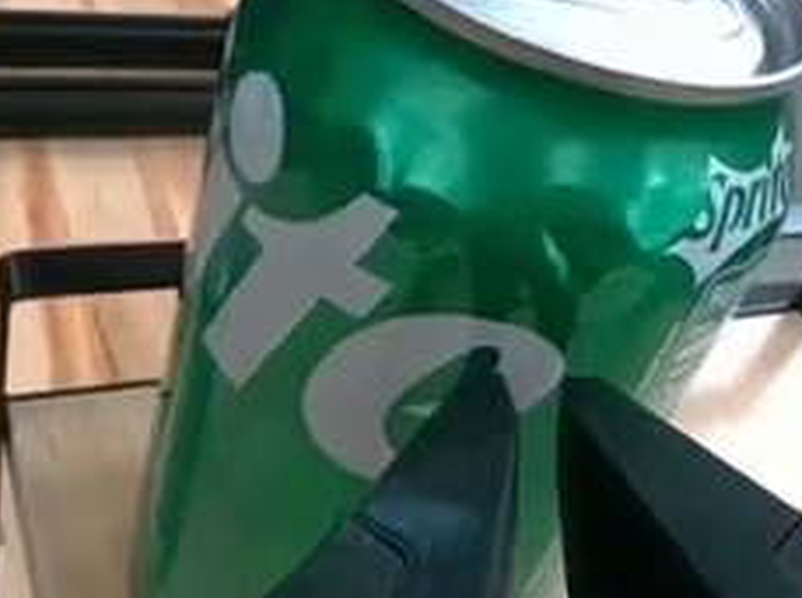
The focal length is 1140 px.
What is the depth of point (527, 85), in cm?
11.3
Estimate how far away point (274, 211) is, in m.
0.123
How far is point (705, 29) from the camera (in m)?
0.124
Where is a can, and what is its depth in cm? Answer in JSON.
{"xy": [460, 253], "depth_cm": 11.5}
